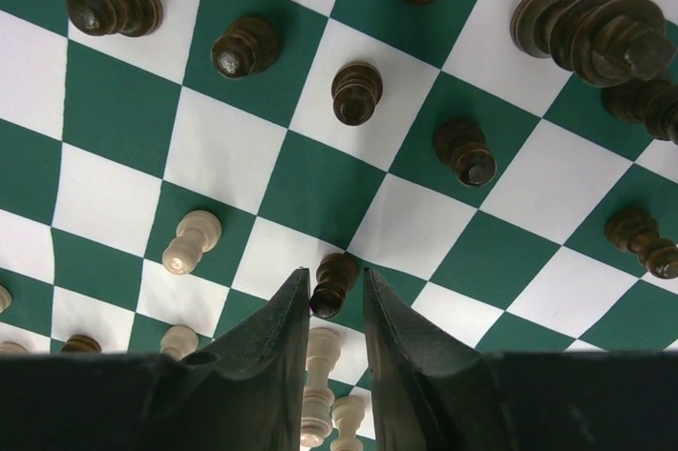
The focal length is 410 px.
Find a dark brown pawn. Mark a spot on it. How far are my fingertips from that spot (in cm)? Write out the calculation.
Where the fingertips would meet: at (335, 278), depth ≈ 14.9 cm
Dark brown pawn: at (630, 229), depth ≈ 14.1 cm
Ahead = object depth − fingertip depth = 14.1 − 14.9 = -0.8 cm
Right of the fingertips ≈ 10.2 cm
Down from the fingertips ≈ -1.8 cm
Total distance = √(ahead² + right² + down²) = √((-0.8)² + 10.2² + (-1.8)²) = 10.4 cm
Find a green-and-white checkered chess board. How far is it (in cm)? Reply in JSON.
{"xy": [102, 138], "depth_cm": 14.5}
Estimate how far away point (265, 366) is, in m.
0.07
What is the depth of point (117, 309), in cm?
18.8
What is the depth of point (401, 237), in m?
0.16
